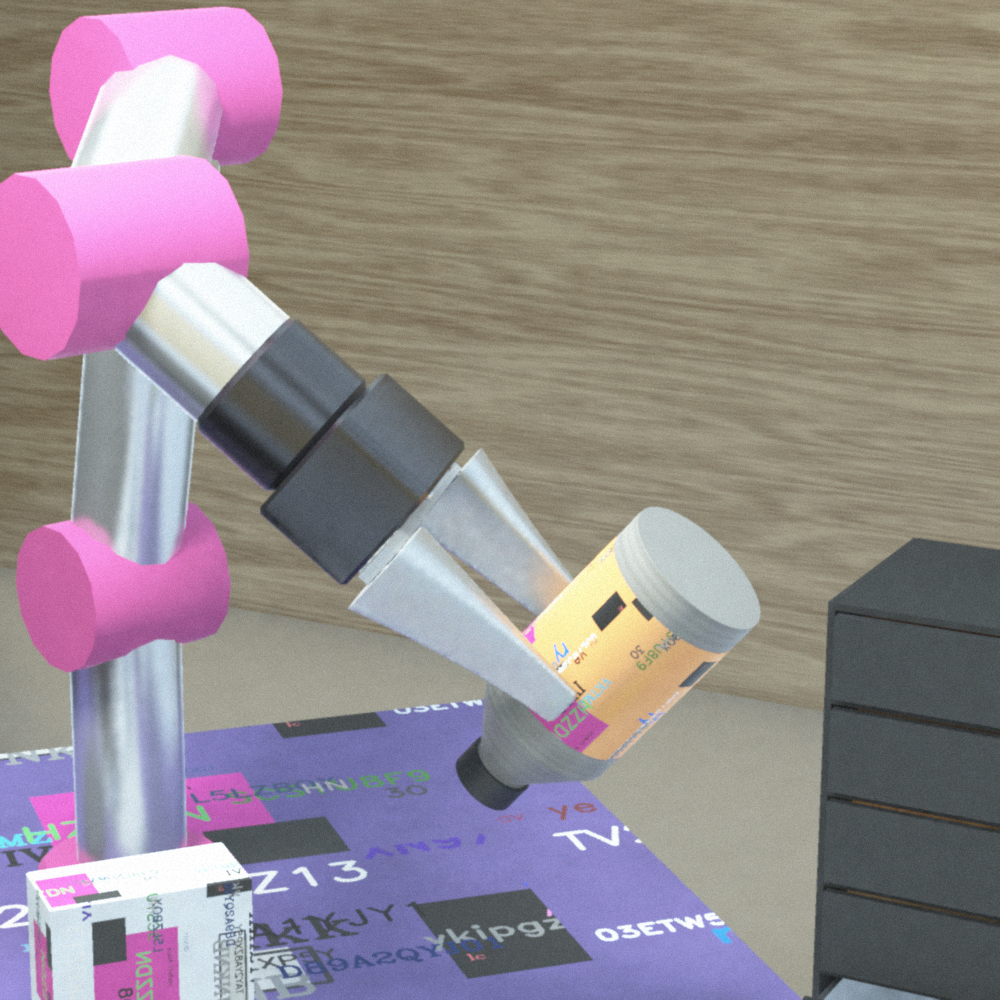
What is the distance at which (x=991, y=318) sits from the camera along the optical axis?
3973 millimetres

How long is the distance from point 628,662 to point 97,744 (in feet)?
1.314

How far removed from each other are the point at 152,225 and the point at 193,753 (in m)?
0.650

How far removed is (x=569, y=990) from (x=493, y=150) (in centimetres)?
304.9

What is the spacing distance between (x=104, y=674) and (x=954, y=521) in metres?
2.855

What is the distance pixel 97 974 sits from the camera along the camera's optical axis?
3.388ft

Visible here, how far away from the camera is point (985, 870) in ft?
9.695

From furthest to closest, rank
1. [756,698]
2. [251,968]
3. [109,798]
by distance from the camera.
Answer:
1. [756,698]
2. [109,798]
3. [251,968]

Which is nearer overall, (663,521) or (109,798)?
(663,521)

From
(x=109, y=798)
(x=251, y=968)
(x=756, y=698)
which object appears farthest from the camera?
(x=756, y=698)

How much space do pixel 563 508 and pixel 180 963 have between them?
3353mm

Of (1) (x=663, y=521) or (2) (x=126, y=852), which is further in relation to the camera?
(2) (x=126, y=852)

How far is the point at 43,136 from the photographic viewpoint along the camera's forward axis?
15.402ft

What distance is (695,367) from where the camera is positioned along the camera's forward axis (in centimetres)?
421.6

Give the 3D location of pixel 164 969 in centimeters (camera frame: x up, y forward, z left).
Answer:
(-18.2, 104.4, 13.0)

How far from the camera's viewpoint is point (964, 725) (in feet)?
9.641

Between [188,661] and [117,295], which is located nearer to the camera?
[117,295]

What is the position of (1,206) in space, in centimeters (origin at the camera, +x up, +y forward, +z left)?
(11.8, 108.5, 20.1)

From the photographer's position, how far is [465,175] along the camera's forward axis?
4325 mm

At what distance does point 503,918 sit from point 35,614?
11.65 inches

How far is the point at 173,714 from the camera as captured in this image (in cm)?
138.5

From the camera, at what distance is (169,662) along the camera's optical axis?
1.376m

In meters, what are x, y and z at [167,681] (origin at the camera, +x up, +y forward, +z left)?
(-0.093, 1.377, 0.170)
